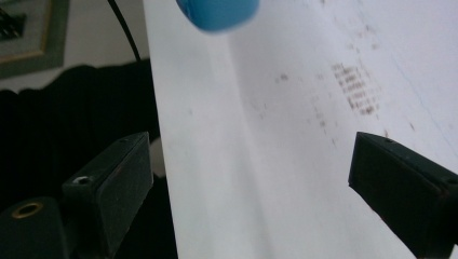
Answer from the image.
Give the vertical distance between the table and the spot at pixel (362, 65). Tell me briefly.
The spot at pixel (362, 65) is 0.0 cm above the table.
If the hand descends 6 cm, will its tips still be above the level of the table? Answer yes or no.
Yes.
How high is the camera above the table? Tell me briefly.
The lens's height over the table is 25.3 cm.
